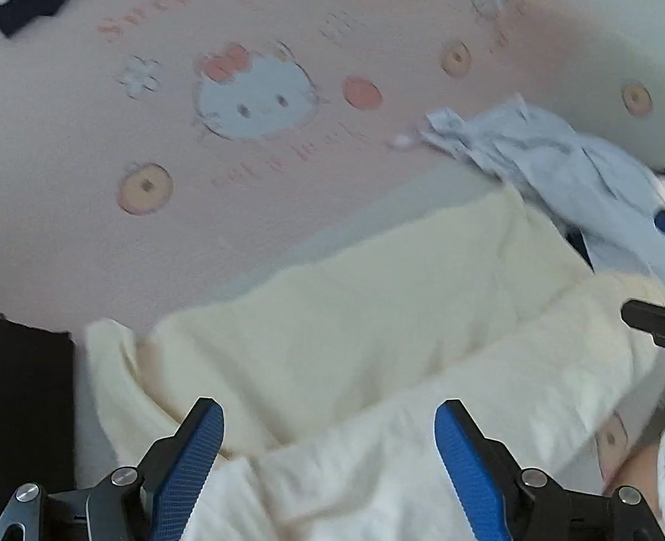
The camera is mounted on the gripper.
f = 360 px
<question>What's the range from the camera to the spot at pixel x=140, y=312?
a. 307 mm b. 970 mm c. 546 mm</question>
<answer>a.</answer>
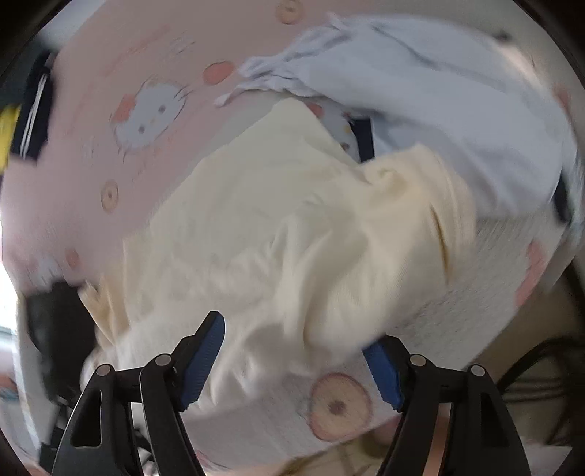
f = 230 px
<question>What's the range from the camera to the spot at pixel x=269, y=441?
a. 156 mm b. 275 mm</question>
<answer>a.</answer>
